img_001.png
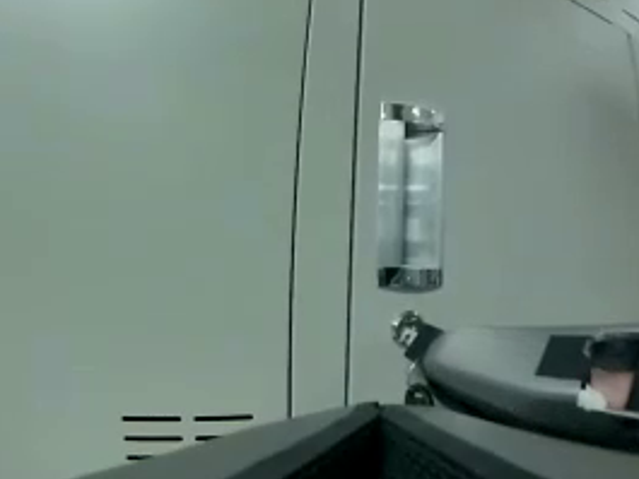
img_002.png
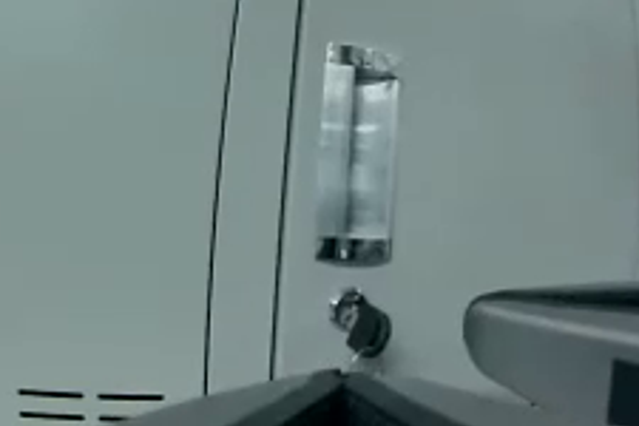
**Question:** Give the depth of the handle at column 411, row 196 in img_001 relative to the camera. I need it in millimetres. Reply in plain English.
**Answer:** The estimated depth of the handle at column 411, row 196 in img_001 from the camera is 210 millimeters.

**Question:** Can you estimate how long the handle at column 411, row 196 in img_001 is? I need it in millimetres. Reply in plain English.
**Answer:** The longest measurement of the handle at column 411, row 196 in img_001 is around 111 millimeters.

